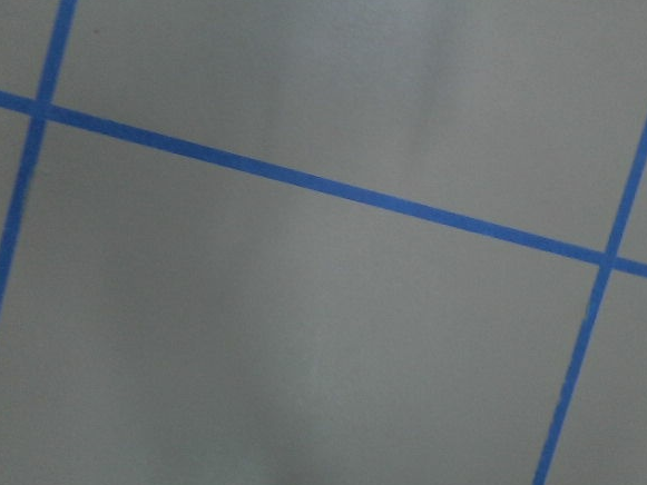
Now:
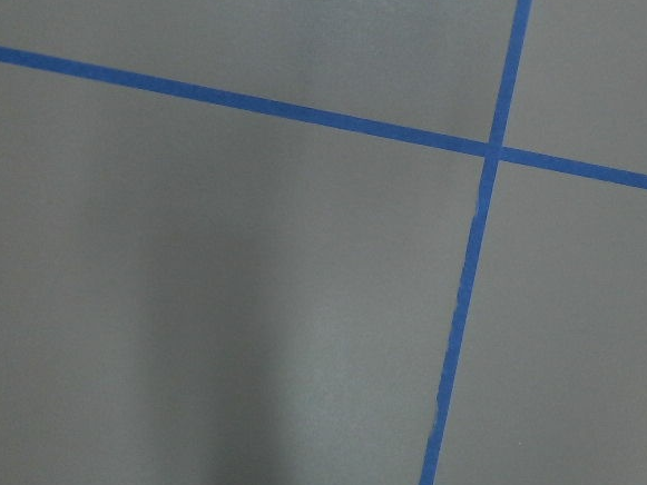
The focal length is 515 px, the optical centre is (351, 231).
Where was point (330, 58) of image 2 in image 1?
[467, 162]
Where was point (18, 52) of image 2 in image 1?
[161, 135]
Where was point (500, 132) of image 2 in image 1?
[616, 244]
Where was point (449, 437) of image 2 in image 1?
out of view
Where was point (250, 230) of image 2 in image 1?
[376, 323]
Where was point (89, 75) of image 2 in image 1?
[232, 163]
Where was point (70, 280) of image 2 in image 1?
[198, 363]
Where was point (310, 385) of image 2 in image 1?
[419, 469]
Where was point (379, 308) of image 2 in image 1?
[489, 400]
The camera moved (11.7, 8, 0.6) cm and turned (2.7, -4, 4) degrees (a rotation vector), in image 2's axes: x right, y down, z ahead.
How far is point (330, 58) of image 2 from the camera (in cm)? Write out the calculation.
In image 1: (467, 162)
Lens distortion: small
With the camera's turn undone = (467, 162) rotated by (-2.7, 4, -4) degrees = (500, 176)
Parallax in x = 500 − 330 = 170 px
Pixels from centre = 500 − 351 = 149 px
Depth = (focal length × move right − pixels from centre × move ahead) / parallax = (515 × 11.7 − 149 × 0.6) / 170 = (6025.5 − 89.4) / 170 = 5936.1 / 170 = 34.9 cm
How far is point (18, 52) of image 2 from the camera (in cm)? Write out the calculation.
In image 1: (161, 135)
Lens distortion: small
With the camera's turn undone = (161, 135) rotated by (-2.7, 4, -4) degrees = (197, 174)
Parallax in x = 197 − 18 = 179 px
Pixels from centre = 197 − 351 = -154 px
Depth = (focal length × move right − pixels from centre × move ahead) / parallax = (515 × 11.7 − (-154) × 0.6) / 179 = (6025.5 − (-92.4)) / 179 = 6117.9 / 179 = 34.2 cm
